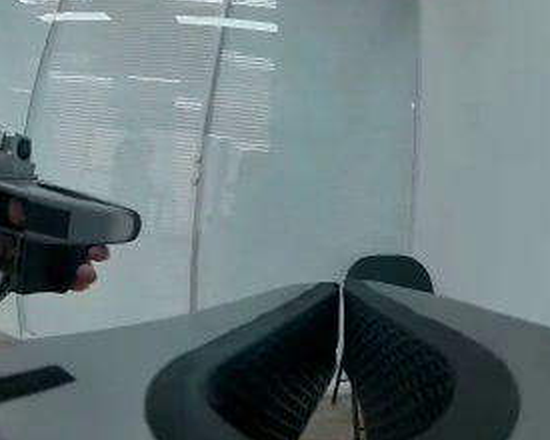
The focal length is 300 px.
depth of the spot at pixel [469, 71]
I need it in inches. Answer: It's about 51.6 in away.
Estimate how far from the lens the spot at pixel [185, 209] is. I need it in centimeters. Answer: Estimated at 159.5 cm.
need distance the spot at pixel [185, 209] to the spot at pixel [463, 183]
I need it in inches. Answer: Around 58.3 in, point to point.
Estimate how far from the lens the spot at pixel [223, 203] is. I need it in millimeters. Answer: About 1580 mm from the camera.
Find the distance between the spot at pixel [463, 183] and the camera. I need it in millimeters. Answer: Looks like 1430 mm.
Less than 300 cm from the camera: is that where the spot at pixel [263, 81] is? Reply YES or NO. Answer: YES.
